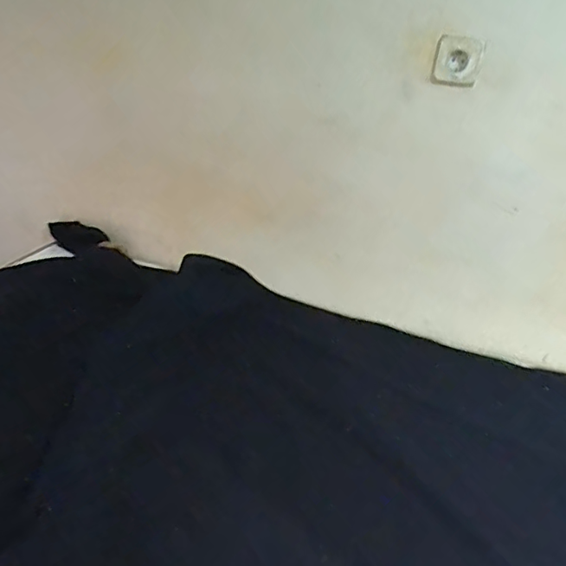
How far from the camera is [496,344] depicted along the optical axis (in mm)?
1225

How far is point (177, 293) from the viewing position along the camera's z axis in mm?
1121

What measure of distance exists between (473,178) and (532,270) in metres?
0.24

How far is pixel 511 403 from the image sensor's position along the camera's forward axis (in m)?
0.88

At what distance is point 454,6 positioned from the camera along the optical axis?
3.223 feet

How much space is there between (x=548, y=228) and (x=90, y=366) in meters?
0.97

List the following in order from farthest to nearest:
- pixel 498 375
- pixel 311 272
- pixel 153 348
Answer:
pixel 311 272 → pixel 153 348 → pixel 498 375

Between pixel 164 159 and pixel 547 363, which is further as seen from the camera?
pixel 164 159

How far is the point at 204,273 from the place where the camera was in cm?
114.3

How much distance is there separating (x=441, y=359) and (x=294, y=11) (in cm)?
69.4

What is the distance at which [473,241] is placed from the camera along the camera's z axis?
1.15 metres

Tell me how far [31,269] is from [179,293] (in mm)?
340

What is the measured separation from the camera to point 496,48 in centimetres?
98.5

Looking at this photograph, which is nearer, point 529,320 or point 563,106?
point 563,106

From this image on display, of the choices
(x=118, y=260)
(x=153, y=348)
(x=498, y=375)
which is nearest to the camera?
(x=498, y=375)

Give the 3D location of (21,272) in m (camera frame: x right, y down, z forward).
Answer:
(-0.572, -0.024, 1.149)

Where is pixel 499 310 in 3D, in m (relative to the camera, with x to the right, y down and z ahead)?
(0.493, 0.062, 1.196)

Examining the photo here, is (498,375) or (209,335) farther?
(209,335)

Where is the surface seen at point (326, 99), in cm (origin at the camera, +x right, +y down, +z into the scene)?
(9.8, -41.0, 117.8)

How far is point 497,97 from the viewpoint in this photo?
1014 mm

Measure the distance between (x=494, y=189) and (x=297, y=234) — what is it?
0.52m

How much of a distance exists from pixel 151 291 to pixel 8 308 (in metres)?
0.37

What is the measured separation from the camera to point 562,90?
0.96 metres
